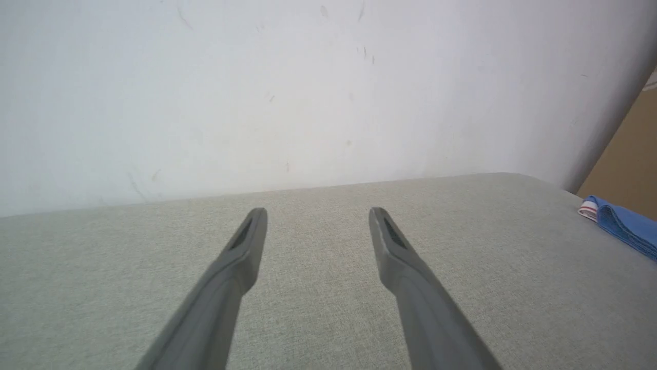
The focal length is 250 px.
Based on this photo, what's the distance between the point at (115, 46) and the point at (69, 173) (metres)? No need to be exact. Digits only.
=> 0.22
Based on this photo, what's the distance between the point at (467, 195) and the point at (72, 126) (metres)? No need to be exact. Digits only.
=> 0.62
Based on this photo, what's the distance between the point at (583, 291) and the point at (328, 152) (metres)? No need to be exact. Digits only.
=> 0.42
